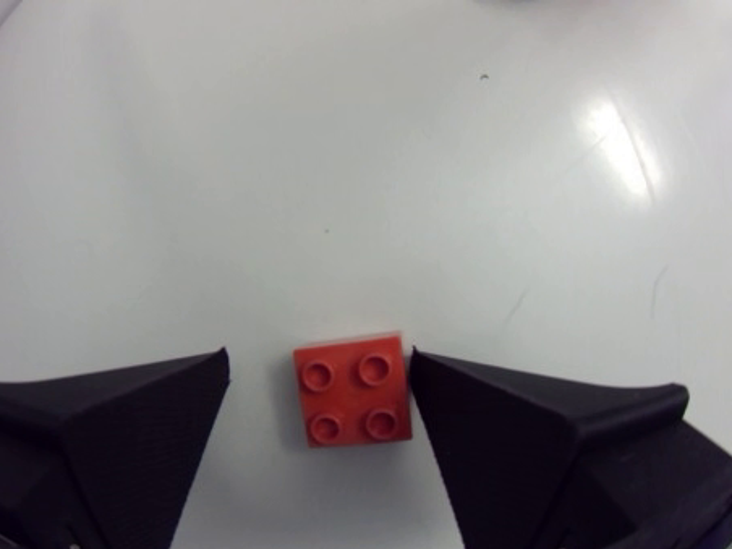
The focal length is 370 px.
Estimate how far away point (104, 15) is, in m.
0.177
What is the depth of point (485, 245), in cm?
11.2
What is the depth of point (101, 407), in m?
0.049
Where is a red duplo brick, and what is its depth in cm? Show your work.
Location: (353, 391)
Edge pixels: (300, 400), (408, 385)
Span in pixels = sqrt((408 - 300)^2 + (400 - 385)^2) = 109 px
Actual span ≈ 3.1 cm
Depth = focal length * actual span / span in pixels = 370 * 3.1 / 109 = 10.5 cm
